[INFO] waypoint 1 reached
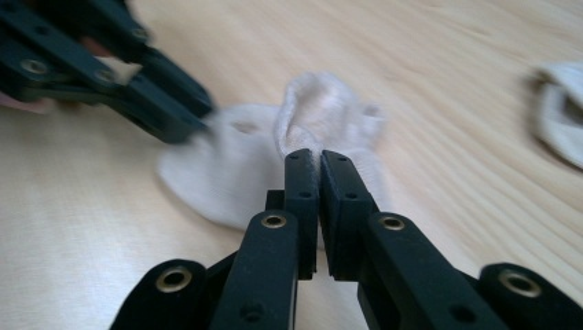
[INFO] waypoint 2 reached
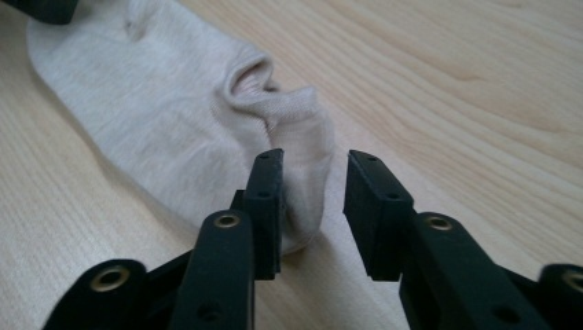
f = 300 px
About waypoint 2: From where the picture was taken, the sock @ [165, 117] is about 5.0 in away.
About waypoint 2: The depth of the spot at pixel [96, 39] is 6.1 in.
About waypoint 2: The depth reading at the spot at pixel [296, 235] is 4.0 in.
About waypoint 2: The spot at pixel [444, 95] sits 6.6 in from the camera.
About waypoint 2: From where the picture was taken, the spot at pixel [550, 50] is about 7.7 in away.
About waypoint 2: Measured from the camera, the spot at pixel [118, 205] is 4.9 in away.
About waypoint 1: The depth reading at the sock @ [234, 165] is 5.5 in.
